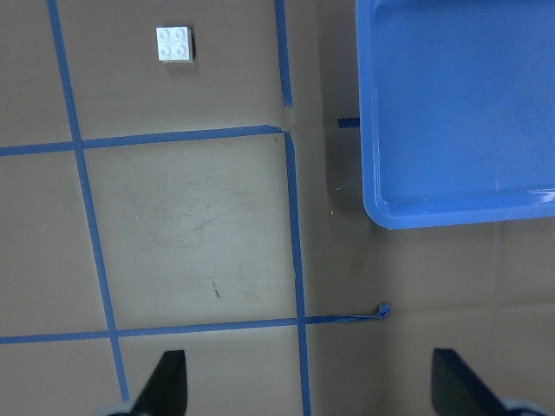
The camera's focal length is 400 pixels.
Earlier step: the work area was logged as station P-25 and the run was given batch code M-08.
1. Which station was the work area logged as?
Station P-25
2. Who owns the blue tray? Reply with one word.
Unknown
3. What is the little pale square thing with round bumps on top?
It is a small white toy building brick with studs on top.
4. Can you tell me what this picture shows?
It shows a brownish-grey surface marked with a grid of blue tape, with a white toy brick, part of a blue tray, and dark gripper tips at the bottom edge.
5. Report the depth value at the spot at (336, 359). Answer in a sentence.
The camera's distance to the spot at (336, 359) comes out to 0.521 m.
